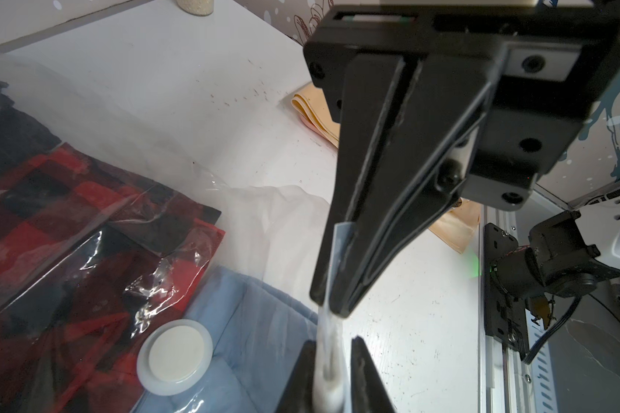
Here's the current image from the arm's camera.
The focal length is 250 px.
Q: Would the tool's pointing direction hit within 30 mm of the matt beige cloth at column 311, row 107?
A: no
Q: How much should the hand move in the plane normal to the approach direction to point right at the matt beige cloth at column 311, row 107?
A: Shift 36 mm left and 42 mm up.
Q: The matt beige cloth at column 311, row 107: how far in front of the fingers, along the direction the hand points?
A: Around 377 mm forward.
